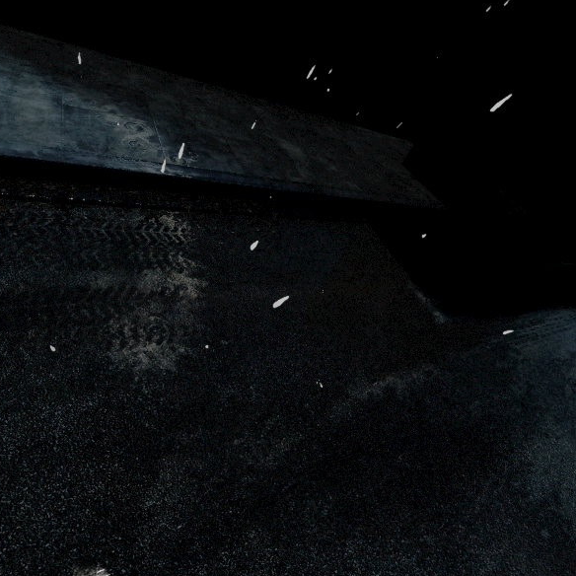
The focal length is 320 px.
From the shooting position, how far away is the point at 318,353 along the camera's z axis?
3.59 meters

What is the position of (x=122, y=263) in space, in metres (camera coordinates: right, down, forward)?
(-1.79, -0.26, 3.39)

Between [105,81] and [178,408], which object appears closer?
[178,408]

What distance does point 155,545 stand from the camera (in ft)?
6.73

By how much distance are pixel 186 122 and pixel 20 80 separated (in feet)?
7.80

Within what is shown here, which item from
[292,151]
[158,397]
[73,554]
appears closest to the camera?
[73,554]

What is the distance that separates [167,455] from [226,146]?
4979 millimetres

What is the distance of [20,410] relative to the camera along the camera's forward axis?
2230mm

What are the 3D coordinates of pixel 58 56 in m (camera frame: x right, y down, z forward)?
(-4.10, -4.13, 5.48)

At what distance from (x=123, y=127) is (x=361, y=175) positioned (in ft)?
16.0

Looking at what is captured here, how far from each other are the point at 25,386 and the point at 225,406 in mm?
1502

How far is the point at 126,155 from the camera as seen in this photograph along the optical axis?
4274 millimetres

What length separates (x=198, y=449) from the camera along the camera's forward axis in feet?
8.21

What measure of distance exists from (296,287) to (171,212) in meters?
1.98

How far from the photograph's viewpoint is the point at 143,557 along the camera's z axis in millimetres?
1996

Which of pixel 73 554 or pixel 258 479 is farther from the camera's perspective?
pixel 258 479

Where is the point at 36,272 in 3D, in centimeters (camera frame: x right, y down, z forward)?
(-237, -15, 294)

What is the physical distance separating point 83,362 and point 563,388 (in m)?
6.51

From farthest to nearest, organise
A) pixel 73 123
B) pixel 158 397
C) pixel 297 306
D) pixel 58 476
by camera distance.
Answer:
pixel 73 123 > pixel 297 306 > pixel 158 397 > pixel 58 476

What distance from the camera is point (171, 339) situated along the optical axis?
3022 millimetres

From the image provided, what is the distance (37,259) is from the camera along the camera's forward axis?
9.97 feet

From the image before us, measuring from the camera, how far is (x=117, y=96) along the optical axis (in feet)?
17.5

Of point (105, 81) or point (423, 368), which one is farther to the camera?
point (105, 81)
